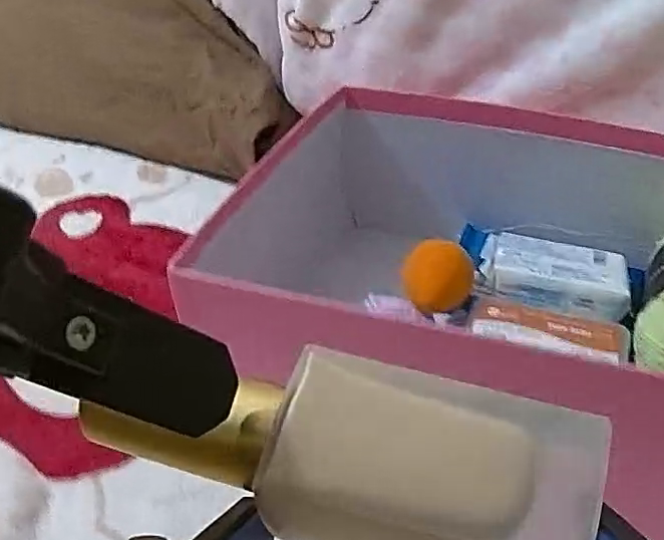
Question: camera to the surface at (x=658, y=246) distance pls
Report lengths in inches. Reply in plain English.
Answer: Relative to the camera, the surface at (x=658, y=246) sits at a depth of 15.9 in.

Question: Please identify which of the surface at (x=255, y=432) and the surface at (x=577, y=518) is nearest the camera. Reply in plain English.
Answer: Between the surface at (x=255, y=432) and the surface at (x=577, y=518), the one closer to the camera is the surface at (x=577, y=518).

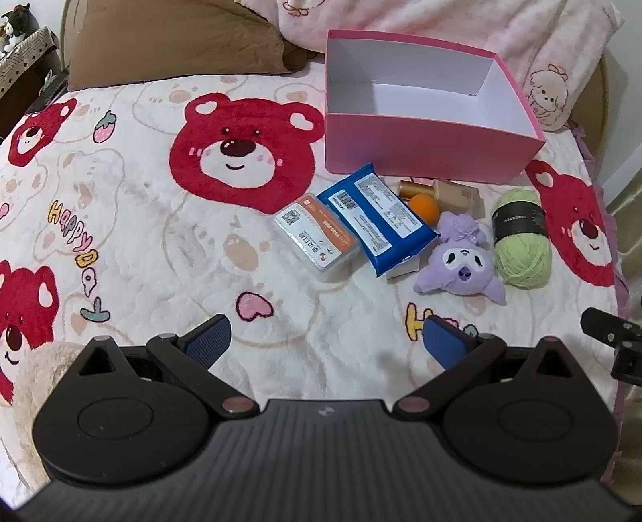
Question: camera to the surface at (x=278, y=13) distance pls
Report lengths in inches. Reply in plain English.
Answer: Relative to the camera, the surface at (x=278, y=13) sits at a depth of 15.3 in.

Question: Please identify which of the surface at (x=432, y=97) and the surface at (x=268, y=279) is nearest the camera. Reply in plain English.
Answer: Between the surface at (x=432, y=97) and the surface at (x=268, y=279), the one closer to the camera is the surface at (x=268, y=279).

